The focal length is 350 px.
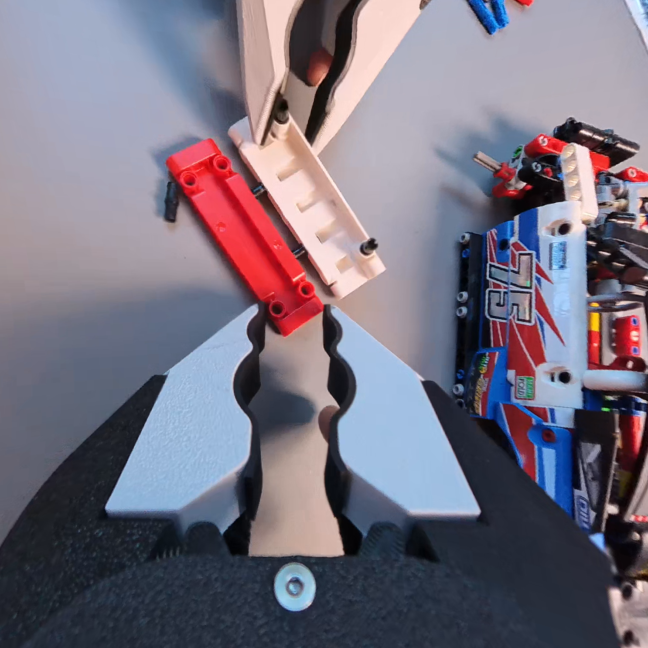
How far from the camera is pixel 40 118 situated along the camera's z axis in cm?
13.4

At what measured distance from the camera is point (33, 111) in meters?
0.13

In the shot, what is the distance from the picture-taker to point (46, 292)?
0.13 meters

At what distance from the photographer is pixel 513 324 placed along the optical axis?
0.17 meters

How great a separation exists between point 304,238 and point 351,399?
91 millimetres

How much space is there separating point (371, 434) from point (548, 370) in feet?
0.37

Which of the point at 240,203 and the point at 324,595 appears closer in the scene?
the point at 324,595

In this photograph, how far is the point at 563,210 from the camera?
0.16 m

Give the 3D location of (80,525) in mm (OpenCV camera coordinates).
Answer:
(-42, 35, 55)

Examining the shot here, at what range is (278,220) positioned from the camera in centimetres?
16.2

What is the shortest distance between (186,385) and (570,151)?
20.0 cm

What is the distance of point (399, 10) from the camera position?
0.14 m

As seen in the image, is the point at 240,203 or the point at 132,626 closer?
the point at 132,626

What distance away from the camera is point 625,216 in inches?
6.60

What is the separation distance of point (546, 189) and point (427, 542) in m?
0.20

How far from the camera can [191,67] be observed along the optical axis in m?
0.16

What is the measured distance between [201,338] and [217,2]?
0.16 metres

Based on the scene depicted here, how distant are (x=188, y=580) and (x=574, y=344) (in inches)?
6.38

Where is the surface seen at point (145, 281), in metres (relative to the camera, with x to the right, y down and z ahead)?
(-0.074, -0.017, 0.139)

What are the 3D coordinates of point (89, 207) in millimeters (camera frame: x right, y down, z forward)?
(-95, -46, 136)
